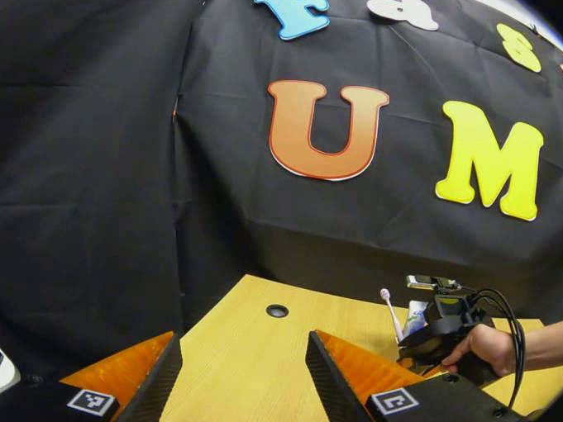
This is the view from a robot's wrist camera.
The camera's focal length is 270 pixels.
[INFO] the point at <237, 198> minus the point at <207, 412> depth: 48.0 cm
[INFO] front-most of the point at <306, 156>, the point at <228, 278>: the point at <306, 156>
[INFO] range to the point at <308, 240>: 71.2 cm
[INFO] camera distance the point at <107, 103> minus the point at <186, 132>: -20.4 cm
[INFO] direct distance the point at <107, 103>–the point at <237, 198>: 47.8 cm
